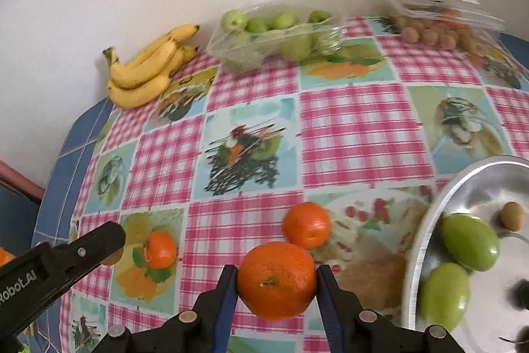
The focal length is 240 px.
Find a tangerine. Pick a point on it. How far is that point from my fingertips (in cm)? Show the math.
Where the fingertips would meet: pixel (276, 275), depth ≈ 12.9 cm
Tangerine: pixel (276, 284), depth ≈ 9.9 cm
Ahead = object depth − fingertip depth = 9.9 − 12.9 = -3.0 cm
Right of the fingertips ≈ 0.0 cm
Down from the fingertips ≈ -0.5 cm
Straight-line distance = √(ahead² + right² + down²) = √((-3.0)² + 0.0² + (-0.5)²) = 3.0 cm
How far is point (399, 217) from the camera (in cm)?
17.7
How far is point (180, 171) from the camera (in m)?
0.265
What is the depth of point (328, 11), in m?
0.250
